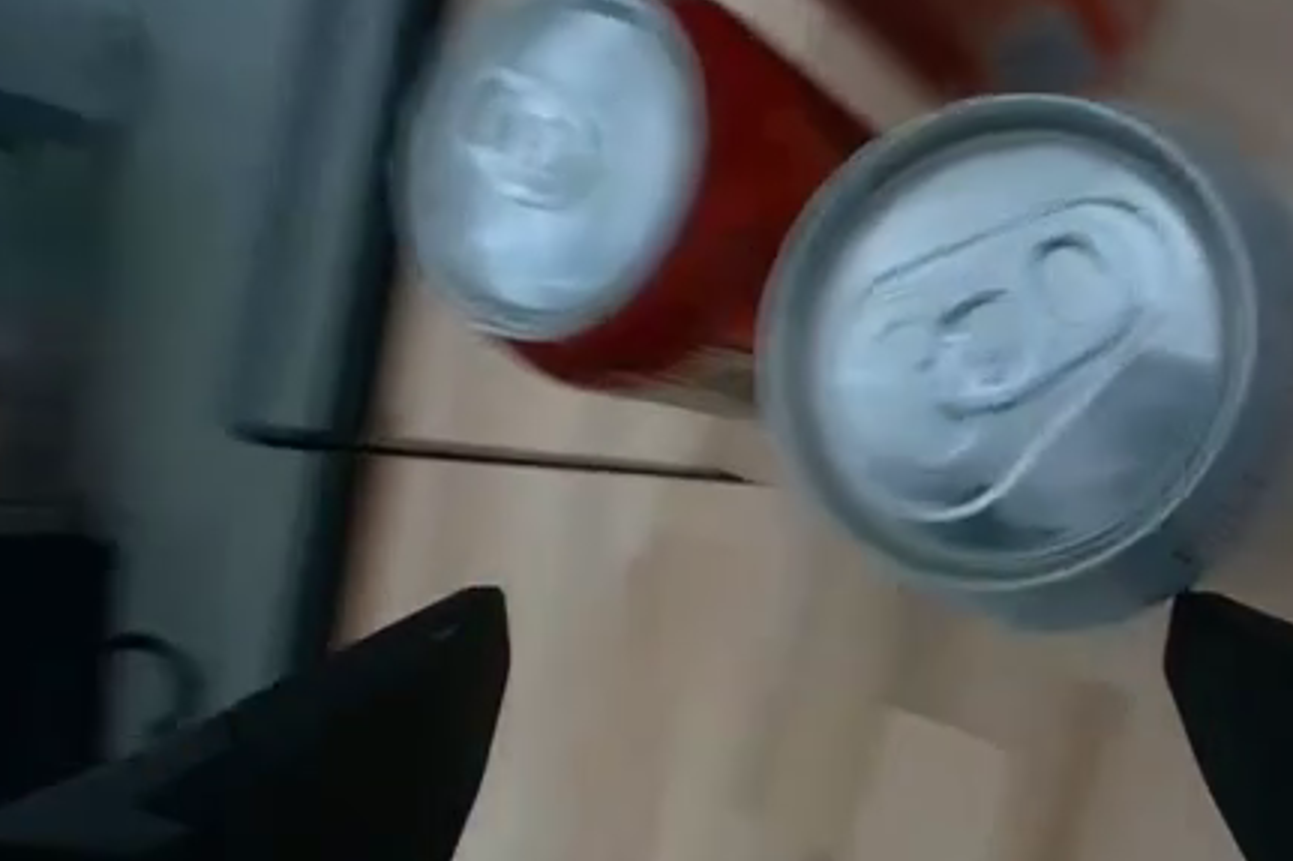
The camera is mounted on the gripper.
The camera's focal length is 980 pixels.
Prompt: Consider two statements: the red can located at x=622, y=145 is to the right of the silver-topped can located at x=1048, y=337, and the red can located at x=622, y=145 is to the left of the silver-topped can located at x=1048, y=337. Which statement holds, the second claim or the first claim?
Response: the second claim

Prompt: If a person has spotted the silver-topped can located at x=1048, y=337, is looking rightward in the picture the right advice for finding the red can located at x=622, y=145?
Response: no

